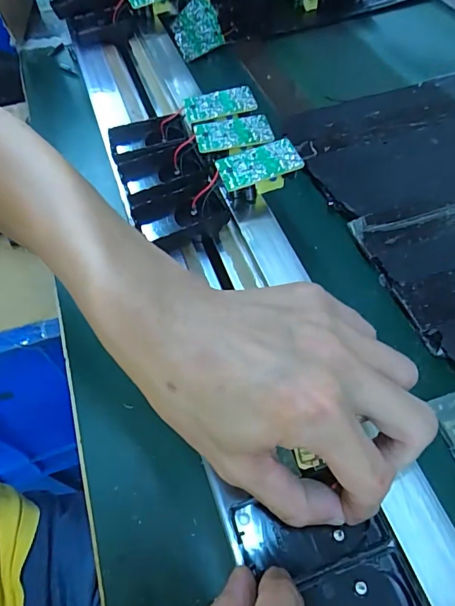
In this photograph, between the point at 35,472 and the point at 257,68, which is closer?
the point at 257,68

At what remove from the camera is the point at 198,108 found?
379 mm

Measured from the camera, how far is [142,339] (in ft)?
0.622

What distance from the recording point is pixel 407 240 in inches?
15.43

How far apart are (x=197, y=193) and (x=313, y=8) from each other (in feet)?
1.626

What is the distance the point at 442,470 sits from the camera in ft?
0.976

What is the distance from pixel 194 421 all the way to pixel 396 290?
9.73 inches

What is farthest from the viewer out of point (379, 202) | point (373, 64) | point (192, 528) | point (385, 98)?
point (373, 64)

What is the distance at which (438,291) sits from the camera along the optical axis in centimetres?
36.0

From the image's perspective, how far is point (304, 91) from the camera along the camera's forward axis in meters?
0.543

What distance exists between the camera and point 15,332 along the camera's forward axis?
1.295ft

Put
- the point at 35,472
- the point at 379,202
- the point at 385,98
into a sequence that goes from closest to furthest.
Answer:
the point at 379,202 < the point at 385,98 < the point at 35,472

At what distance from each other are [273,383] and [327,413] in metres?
0.023

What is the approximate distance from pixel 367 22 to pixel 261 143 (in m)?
0.479

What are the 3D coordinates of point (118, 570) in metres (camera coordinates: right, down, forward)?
(-0.070, 0.171, 0.274)

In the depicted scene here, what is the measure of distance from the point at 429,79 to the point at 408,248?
295 millimetres

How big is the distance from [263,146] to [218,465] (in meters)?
0.255

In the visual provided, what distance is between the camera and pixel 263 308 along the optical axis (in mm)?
198

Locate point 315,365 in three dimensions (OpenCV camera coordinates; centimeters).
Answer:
(3.5, 2.5, 16.9)

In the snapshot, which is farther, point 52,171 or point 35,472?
point 35,472

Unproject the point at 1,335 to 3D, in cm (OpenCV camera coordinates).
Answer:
(-20.7, 3.0, 39.3)

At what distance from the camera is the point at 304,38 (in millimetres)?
632

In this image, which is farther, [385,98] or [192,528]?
[385,98]
